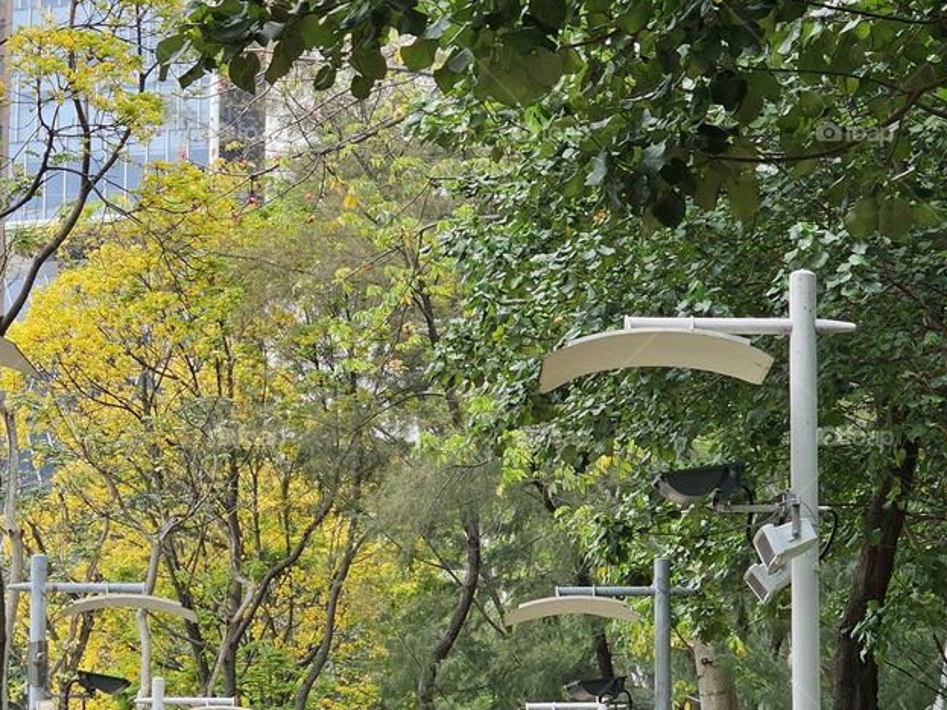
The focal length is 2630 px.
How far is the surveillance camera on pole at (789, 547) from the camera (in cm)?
1288.3
